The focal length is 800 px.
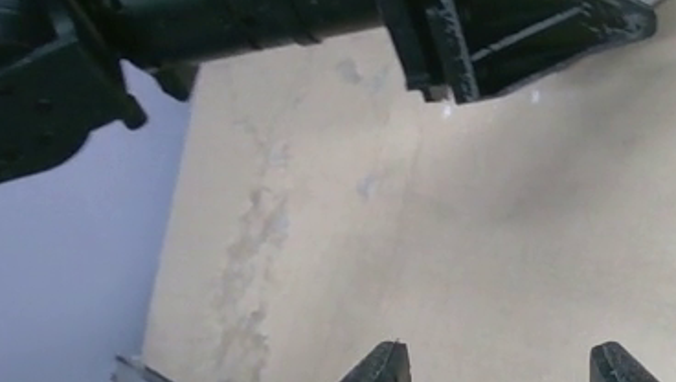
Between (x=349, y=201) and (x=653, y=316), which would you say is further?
(x=349, y=201)

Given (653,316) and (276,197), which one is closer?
(653,316)

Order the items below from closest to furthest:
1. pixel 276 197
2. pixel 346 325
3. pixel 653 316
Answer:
1. pixel 653 316
2. pixel 346 325
3. pixel 276 197

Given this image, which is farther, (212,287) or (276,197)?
(212,287)

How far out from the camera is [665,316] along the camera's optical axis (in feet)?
0.975

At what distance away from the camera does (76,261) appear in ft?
2.654

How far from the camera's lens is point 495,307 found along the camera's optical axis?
38.6 cm

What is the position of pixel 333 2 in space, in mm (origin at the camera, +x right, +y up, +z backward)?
(0, 68, -305)

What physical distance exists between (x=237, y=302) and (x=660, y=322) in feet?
1.301

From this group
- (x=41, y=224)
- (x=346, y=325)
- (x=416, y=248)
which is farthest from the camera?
(x=41, y=224)

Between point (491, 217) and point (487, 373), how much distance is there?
8.0 centimetres

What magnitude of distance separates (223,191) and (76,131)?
1.253 ft

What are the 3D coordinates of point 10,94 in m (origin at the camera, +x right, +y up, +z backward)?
(-0.111, 0.032, -0.310)

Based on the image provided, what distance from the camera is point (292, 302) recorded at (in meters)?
0.564

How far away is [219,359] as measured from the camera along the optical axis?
64.6 cm

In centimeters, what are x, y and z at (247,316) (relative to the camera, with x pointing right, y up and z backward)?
(-6.6, -9.6, -62.0)

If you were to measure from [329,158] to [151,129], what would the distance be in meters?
0.331

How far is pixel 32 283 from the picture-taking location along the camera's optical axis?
790mm

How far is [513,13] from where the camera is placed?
0.997 ft

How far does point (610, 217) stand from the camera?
1.096 feet

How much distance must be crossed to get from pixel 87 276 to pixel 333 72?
1.201 ft

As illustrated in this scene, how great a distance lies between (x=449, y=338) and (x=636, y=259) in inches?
4.89

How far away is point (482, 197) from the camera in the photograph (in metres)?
0.414
